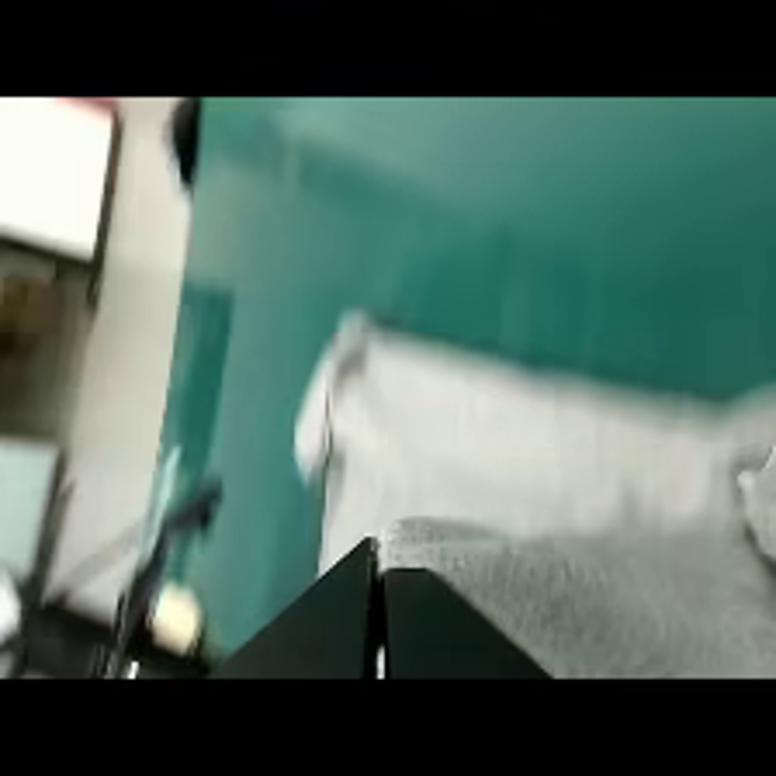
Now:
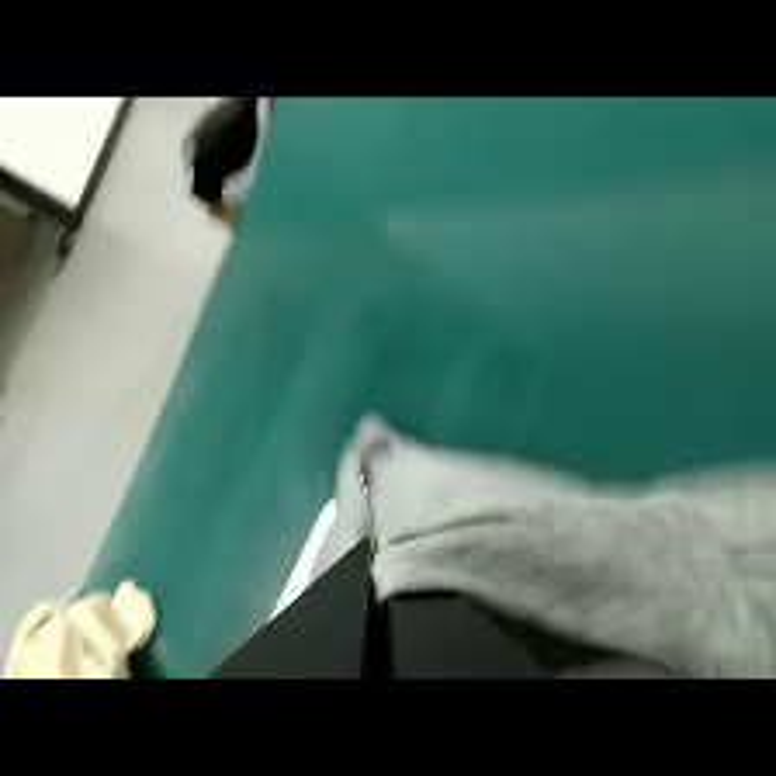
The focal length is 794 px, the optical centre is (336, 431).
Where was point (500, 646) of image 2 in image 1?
on the gripper
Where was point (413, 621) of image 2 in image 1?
on the gripper
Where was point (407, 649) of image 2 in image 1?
on the gripper
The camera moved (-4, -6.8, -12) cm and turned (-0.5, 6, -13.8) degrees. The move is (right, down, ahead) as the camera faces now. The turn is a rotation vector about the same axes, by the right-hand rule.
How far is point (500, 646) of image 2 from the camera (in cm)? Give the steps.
Same point in image 1: it moves with the camera, so can't triangulate
Estimated depth: about 13.5 cm
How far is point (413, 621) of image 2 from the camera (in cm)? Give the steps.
Same point in image 1: it moves with the camera, so can't triangulate
Estimated depth: about 14.8 cm
